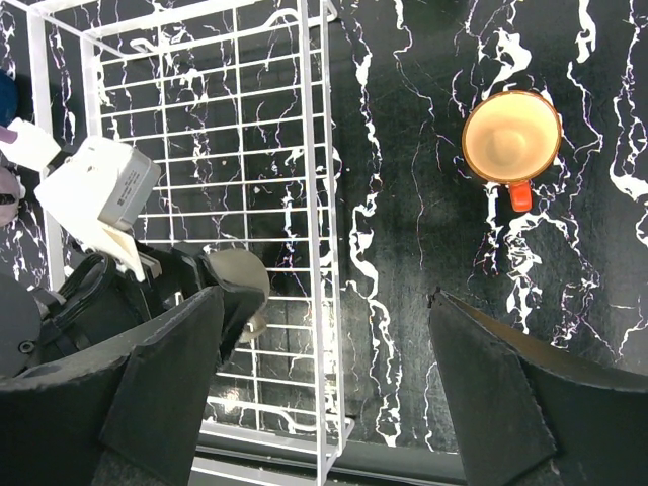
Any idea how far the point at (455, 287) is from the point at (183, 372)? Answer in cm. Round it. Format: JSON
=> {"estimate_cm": 29}
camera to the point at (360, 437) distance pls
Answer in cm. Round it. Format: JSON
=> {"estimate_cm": 39}
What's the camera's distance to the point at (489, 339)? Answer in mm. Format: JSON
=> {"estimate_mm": 94}
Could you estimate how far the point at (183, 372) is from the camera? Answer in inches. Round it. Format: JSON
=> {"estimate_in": 4}
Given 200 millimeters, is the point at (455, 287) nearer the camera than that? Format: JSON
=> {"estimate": false}
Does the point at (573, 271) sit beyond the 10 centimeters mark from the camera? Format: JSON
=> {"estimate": true}
